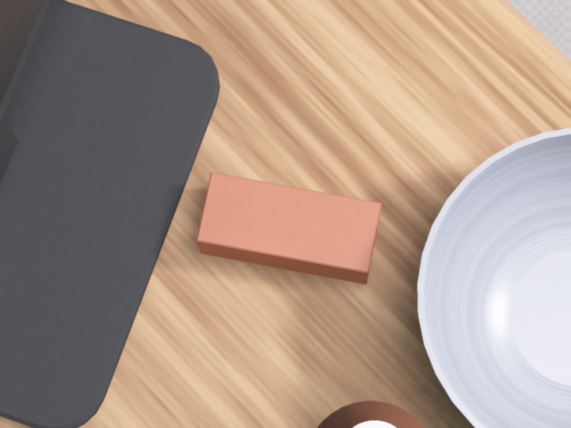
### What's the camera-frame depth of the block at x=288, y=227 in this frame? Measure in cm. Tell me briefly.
Looks like 76.7 centimetres.

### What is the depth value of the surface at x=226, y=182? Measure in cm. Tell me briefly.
About 77.4 centimetres.

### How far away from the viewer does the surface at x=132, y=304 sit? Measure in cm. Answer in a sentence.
I'd estimate 78.0 centimetres.

